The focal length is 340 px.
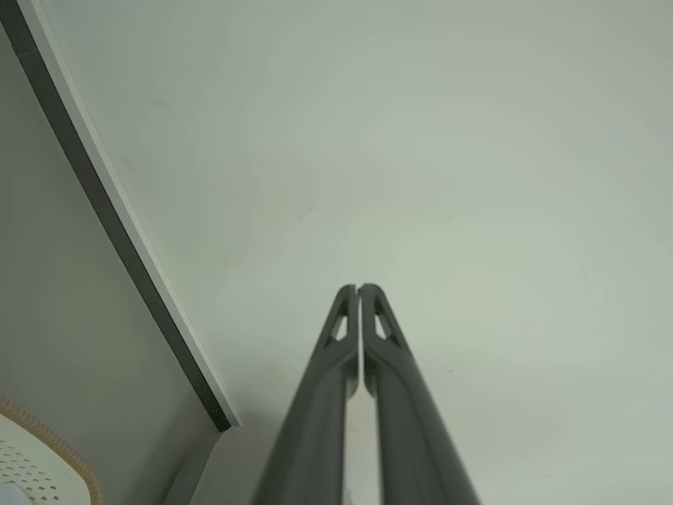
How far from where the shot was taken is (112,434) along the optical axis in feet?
1.891

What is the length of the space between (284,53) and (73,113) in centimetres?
34.3

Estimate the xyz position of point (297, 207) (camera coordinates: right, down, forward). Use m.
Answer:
(-0.064, -0.075, 0.580)

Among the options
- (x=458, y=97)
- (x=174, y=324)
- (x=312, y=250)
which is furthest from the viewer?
(x=174, y=324)

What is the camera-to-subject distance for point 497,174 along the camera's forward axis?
52.4 cm

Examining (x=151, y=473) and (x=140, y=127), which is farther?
(x=151, y=473)

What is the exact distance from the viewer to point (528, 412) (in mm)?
743

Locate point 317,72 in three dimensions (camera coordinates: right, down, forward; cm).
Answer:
(-2.5, -25.1, 48.7)

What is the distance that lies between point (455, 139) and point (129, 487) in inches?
31.78

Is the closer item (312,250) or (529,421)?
(312,250)

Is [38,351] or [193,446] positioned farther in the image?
[193,446]

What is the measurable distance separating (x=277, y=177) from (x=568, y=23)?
0.454 metres

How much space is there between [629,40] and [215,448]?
964 millimetres

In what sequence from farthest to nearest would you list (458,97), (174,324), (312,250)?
1. (174,324)
2. (312,250)
3. (458,97)

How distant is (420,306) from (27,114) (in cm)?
70.9

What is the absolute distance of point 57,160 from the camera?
21.90 inches

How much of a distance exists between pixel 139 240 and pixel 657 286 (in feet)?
3.090

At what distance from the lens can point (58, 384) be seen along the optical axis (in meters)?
0.502

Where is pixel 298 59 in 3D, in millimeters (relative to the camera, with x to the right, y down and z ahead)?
(-52, -267, 482)

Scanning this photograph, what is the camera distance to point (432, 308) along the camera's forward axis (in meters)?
0.645

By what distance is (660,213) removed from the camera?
1.701 ft

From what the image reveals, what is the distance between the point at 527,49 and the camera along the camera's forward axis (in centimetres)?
44.8

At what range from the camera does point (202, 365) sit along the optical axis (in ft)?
2.479
